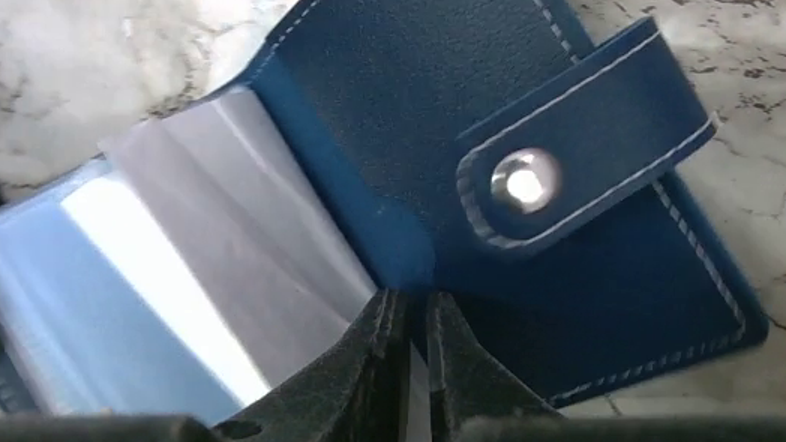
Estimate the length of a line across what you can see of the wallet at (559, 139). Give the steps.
True size: about 7.4 cm
Endpoints: (416, 290), (659, 35)
Size in pixels = sqrt((659 - 416)^2 + (290 - 35)^2) = 352 px
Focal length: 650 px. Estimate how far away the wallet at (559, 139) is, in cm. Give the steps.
Depth = focal length * true size / size in pixels = 650 * 7.4 / 352 = 13.7 cm
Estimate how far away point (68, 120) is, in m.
0.173
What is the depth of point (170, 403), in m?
0.132
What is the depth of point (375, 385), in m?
0.096
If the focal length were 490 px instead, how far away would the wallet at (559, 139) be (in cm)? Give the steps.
Depth = focal length * true size / size in pixels = 490 * 7.4 / 352 = 10.3 cm
